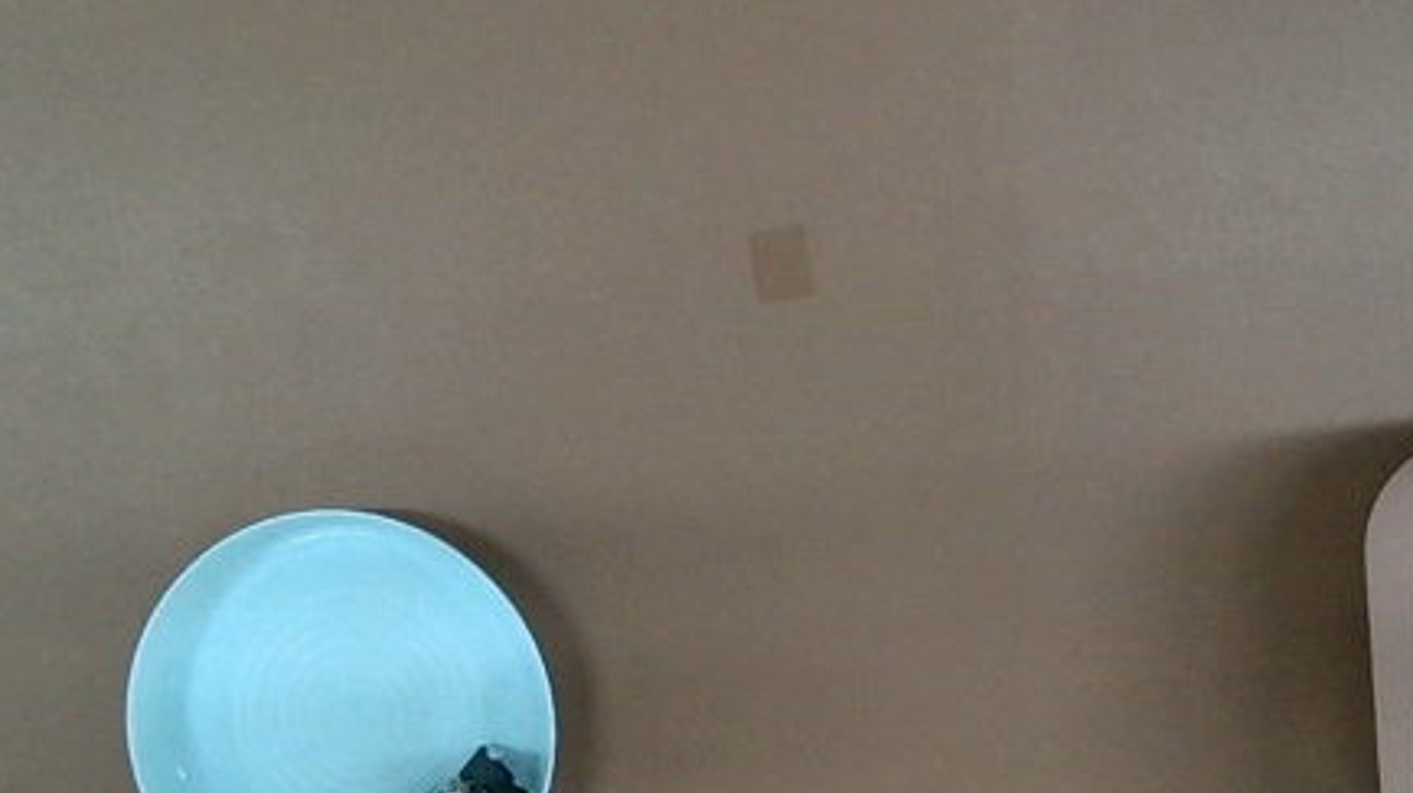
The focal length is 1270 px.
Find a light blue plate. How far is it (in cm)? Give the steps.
Pixel: (327, 660)
Edge pixels: (128, 698), (553, 739)
Span in the image = sqrt((553 - 128)^2 + (739 - 698)^2) = 427 px
Physical span ≈ 18.3 cm
Depth = focal length * physical span / span in the image = 1270 * 18.3 / 427 = 54.4 cm
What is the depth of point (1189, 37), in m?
0.51
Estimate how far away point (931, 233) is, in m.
0.52
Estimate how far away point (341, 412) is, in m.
0.54
